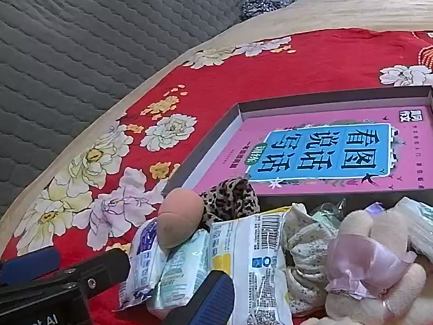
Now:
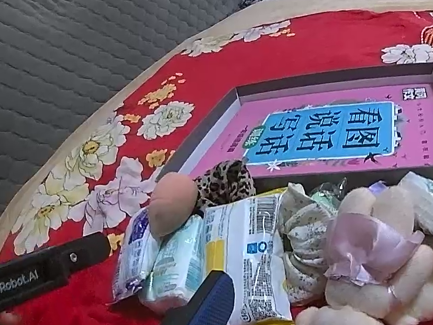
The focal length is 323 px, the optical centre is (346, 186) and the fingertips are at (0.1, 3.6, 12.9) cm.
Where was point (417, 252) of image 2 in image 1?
[410, 270]
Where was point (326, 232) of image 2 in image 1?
[327, 250]
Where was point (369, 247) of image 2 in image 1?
[367, 265]
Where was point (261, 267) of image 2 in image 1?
[265, 280]
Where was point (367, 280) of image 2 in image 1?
[364, 295]
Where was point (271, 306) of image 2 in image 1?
[275, 316]
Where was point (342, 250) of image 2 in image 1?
[342, 267]
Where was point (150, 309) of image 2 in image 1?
[156, 316]
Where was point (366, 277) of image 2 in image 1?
[364, 291]
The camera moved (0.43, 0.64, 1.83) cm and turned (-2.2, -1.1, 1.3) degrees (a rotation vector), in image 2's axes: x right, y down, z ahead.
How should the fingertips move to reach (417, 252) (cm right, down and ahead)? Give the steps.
In image 1: (410, 270)
Lens distortion: small
Corrected for the turn = (410, 270) rotated by (2.2, 1.1, -1.3) degrees = (418, 256)
Parallax in y = 256 - 252 = 4 px, too small to triangulate
Estimated depth: about 16.9 cm
Right of the camera: about 3.9 cm
Down from the camera: about 3.6 cm
From the fingertips = (right, down, depth) - fingertips = (3.9, 3.6, 16.9) - (0.1, 3.6, 12.9) = (3.8, 0.0, 4.0) cm
If I closed now, would that point be between the fingertips? no
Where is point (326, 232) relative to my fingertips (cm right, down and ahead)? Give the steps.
In image 1: (327, 250)
Lens distortion: too large to triangulate
Estimated depth: about 18.9 cm
Right of the camera = (x - centre x) * depth / focal length = (326 - 346) * 18.9 / 323 = -1.2 cm
Down from the camera = (y - centre y) * depth / focal length = (232 - 186) * 18.9 / 323 = 2.7 cm
From the fingertips = (right, down, depth) - fingertips = (-1.2, 2.7, 18.9) - (0.1, 3.6, 12.9) = (-1.3, -0.9, 6.0) cm
If I closed now, would that point be between the fingertips? no
